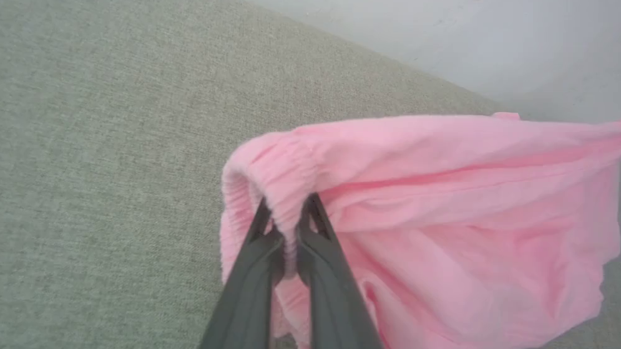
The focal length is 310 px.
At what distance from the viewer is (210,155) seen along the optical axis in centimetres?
16.5

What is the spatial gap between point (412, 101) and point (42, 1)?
0.915 ft

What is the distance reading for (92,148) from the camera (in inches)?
5.57

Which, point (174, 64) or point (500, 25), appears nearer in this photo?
point (174, 64)

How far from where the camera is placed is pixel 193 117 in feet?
0.56

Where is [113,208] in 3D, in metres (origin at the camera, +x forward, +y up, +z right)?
(0.133, -0.015, -0.088)

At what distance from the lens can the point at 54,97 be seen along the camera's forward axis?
145 mm

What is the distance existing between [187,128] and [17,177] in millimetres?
77

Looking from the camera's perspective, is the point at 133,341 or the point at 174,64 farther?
the point at 174,64

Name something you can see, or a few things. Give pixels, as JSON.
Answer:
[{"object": "gathered elastic waistband", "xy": [278, 164]}]

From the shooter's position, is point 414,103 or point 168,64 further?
point 414,103

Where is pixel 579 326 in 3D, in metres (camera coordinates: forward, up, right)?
(0.223, -0.114, 0.201)

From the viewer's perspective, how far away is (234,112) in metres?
0.18

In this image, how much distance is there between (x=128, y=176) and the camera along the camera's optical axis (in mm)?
142

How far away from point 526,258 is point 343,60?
20.7 centimetres

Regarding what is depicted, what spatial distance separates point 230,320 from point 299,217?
0.04m

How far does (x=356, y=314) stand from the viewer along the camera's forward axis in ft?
0.20

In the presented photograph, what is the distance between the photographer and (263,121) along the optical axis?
19.1 cm
